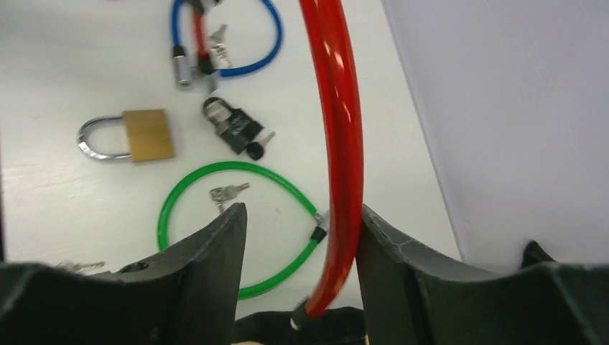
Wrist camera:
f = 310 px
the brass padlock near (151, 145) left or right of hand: Left
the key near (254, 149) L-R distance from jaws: Left 0.071 metres
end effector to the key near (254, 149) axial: 0.241 metres
